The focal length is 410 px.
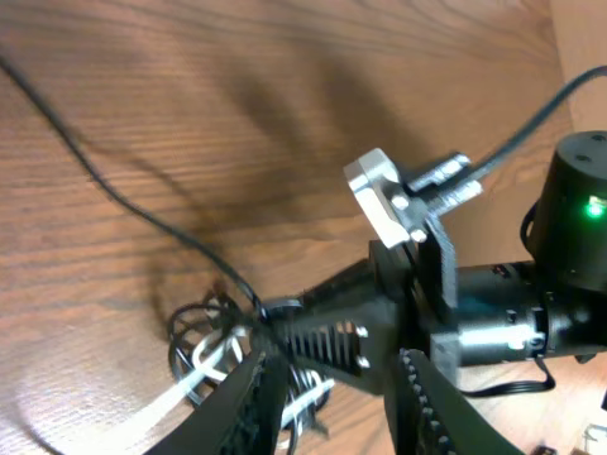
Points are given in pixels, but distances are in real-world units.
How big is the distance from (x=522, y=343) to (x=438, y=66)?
0.421m

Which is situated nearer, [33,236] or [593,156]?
[593,156]

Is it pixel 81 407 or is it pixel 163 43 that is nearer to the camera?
pixel 81 407

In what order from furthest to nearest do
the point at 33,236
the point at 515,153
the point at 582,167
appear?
the point at 515,153
the point at 33,236
the point at 582,167

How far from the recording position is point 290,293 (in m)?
0.361

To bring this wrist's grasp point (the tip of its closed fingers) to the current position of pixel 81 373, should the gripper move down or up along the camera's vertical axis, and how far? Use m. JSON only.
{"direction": "down", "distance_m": 0.058}

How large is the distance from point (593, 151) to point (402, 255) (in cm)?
11.0

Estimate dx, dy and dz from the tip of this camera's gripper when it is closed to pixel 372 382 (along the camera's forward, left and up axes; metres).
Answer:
(0.126, -0.031, -0.050)

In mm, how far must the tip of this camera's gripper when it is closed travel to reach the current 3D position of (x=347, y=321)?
119

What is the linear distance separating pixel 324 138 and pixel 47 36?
22.5cm

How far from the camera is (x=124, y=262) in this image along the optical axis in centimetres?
28.9

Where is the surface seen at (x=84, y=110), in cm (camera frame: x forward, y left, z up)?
(28.5, 14.5, 7.8)

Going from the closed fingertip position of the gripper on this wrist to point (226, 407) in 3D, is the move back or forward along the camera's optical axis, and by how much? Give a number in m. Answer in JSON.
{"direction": "back", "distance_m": 0.027}

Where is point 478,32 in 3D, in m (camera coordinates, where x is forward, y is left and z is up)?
(0.587, -0.260, 0.290)

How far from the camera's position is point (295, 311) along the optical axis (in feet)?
0.757

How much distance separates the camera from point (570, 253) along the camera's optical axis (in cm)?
17.9

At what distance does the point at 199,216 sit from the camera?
0.322m

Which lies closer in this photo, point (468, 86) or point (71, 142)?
point (71, 142)

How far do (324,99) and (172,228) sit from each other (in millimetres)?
196

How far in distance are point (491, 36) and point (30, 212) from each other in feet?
2.097

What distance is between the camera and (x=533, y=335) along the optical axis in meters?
0.201

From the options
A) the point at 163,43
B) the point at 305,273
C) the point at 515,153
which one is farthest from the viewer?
the point at 515,153

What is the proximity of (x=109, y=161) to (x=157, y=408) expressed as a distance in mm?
174

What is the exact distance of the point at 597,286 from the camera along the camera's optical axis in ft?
0.588

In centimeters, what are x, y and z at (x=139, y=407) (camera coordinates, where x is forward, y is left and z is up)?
(28.6, 11.0, -12.2)

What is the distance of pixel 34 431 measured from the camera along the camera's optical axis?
25.3 cm

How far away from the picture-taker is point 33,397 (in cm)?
25.4
